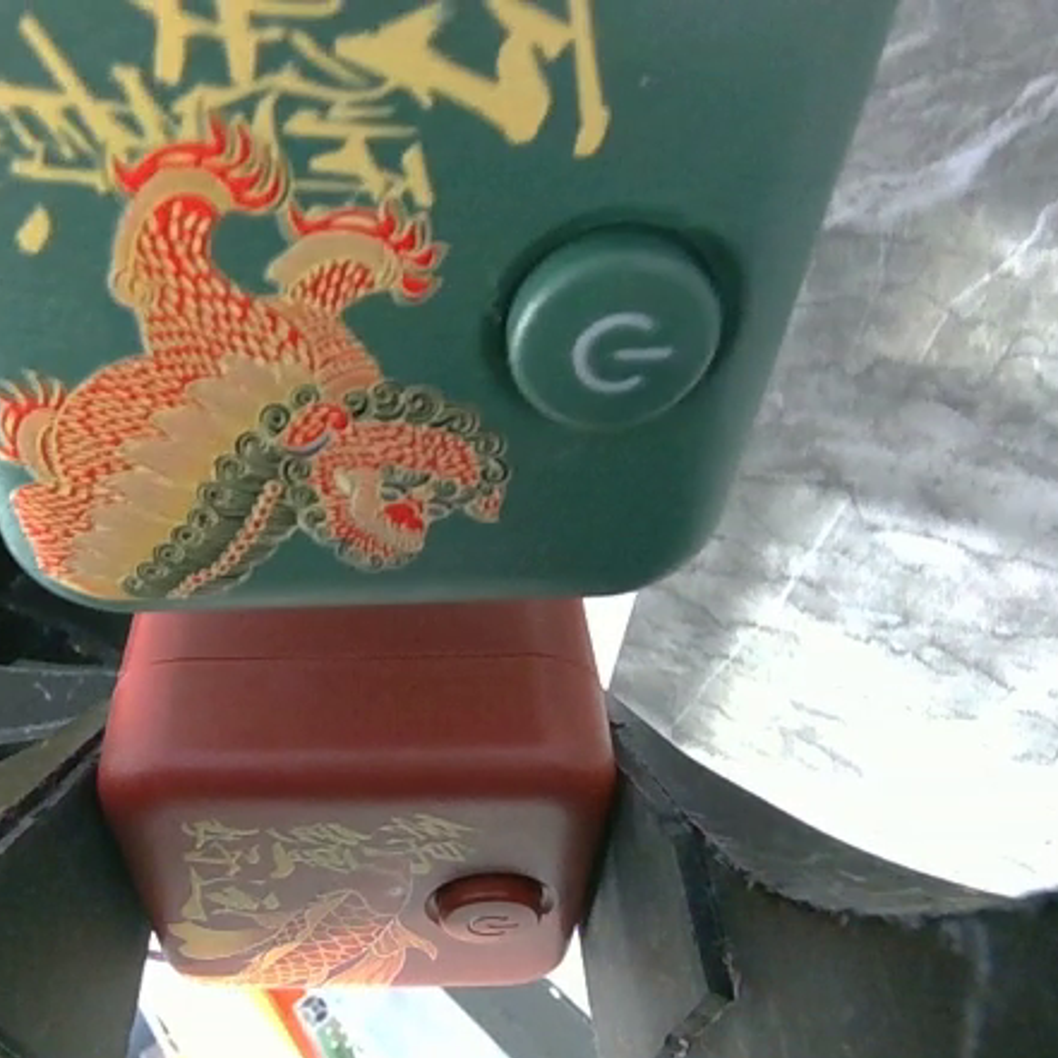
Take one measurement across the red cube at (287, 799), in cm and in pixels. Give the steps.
Real size ≈ 5.4 cm
Edge pixels: (104, 806), (613, 789)
Apparent size = sqrt((613 - 104)^2 + (806 - 789)^2) = 509 px
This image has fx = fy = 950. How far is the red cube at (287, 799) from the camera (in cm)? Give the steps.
Depth = focal length * real size / apparent size = 950 * 5.4 / 509 = 10.1 cm
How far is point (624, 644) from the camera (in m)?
0.24
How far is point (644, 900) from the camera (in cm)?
8.7
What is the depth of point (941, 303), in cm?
13.6
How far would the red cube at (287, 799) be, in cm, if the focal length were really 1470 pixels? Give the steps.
Depth = focal length * real size / apparent size = 1470 * 5.4 / 509 = 15.6 cm
